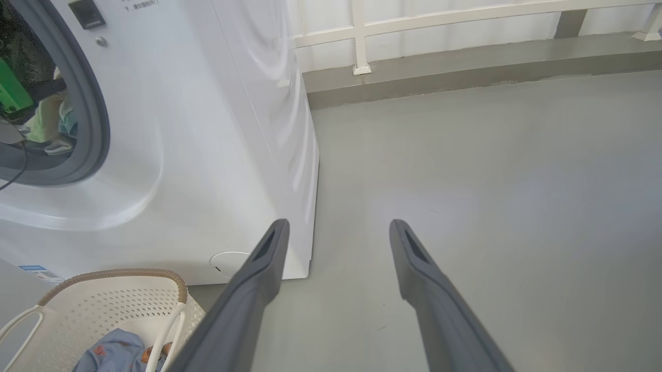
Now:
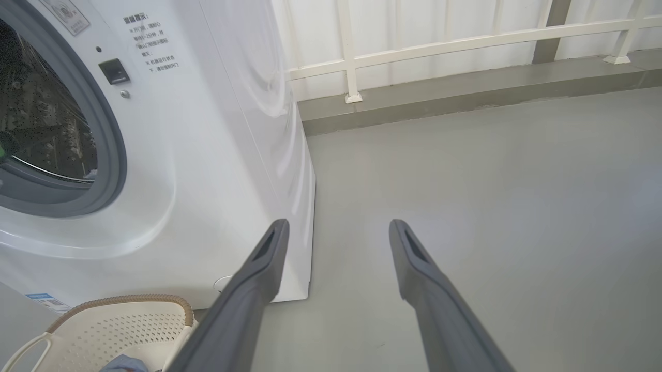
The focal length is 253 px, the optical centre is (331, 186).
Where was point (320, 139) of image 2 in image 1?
[325, 113]
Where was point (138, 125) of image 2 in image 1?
[117, 81]
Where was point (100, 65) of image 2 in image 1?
[71, 5]
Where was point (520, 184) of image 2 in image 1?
[536, 165]
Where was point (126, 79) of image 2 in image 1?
[101, 23]
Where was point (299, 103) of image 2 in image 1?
[303, 74]
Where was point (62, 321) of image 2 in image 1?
[54, 293]
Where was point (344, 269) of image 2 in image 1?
[346, 249]
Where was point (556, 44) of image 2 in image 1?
[582, 17]
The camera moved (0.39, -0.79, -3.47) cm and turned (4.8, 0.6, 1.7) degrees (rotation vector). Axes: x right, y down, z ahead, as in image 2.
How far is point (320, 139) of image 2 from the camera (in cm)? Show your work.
In image 1: (325, 113)
Lens distortion: small
Without the rotation = (325, 113) rotated by (-4.8, -0.6, -1.7) degrees = (321, 136)
Disparity in y = 136 - 139 = -3 px, too small to triangulate
Depth by eye ≈ 101.5 cm
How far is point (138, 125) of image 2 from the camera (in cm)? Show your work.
In image 1: (117, 81)
Lens distortion: too large to triangulate
Depth by eye ≈ 27.2 cm
